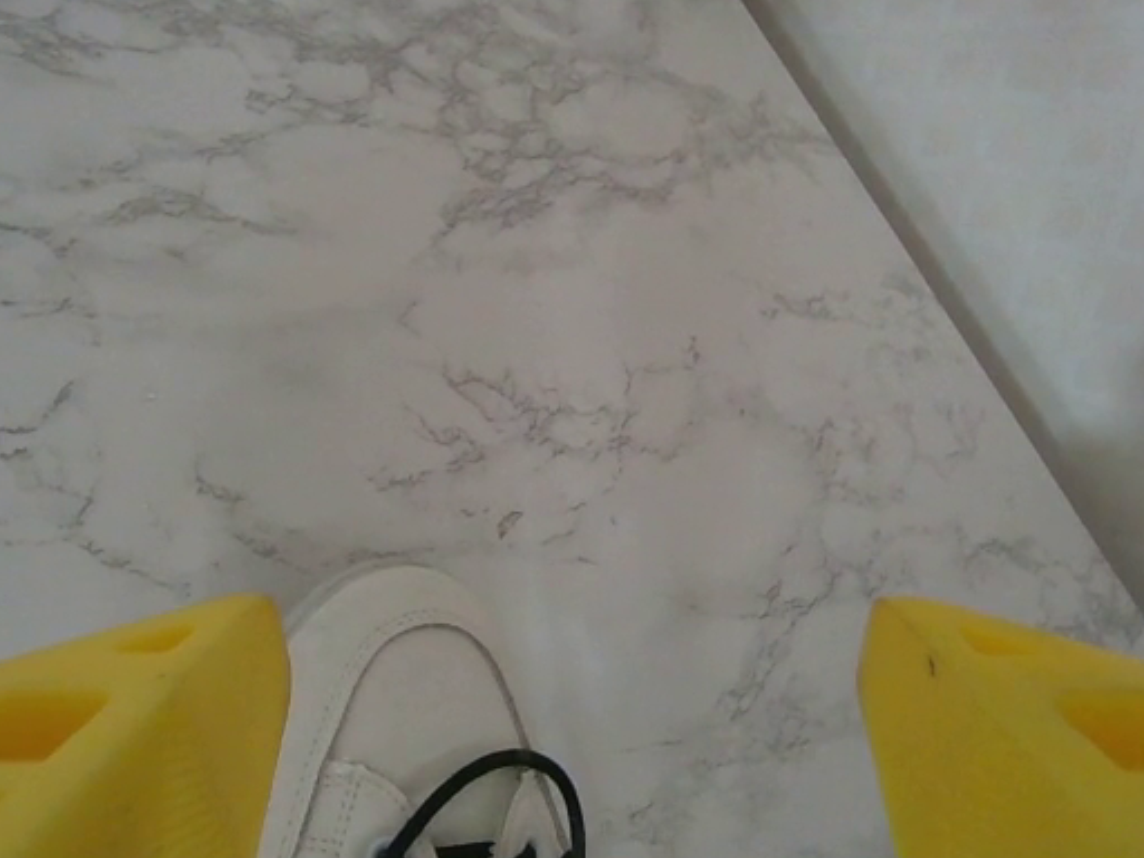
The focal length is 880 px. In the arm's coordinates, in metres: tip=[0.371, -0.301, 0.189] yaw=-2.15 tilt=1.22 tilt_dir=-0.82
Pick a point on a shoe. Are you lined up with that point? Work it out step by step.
Shoe: pixel (416, 796)
Going straight down, the gripper lands at: (177, 837)
Offset right in the image ≈ 0.041 m
Offset up in the image ≈ 0.007 m
Image right, in the arm's axes = (cos(yaw), sin(yaw)) = (cos(-2.15), sin(-2.15)) = (-0.547, -0.837)
Image up, in the arm's axes = (-sin(yaw), cos(yaw)) = (0.837, -0.547)
Move = offset right × image right + offset up × image up = 0.041 × (-0.547, -0.837) + 0.007 × (0.837, -0.547) = (-0.017, -0.038) m
New position = tip + move = (0.371, -0.301) + (-0.017, -0.038) = (0.354, -0.339) m
Distance to move = √((-0.017)² + (-0.038)²) = 0.042 m
Lined up (within 0.02 m)? 0.042 ≥ 0.02, so no
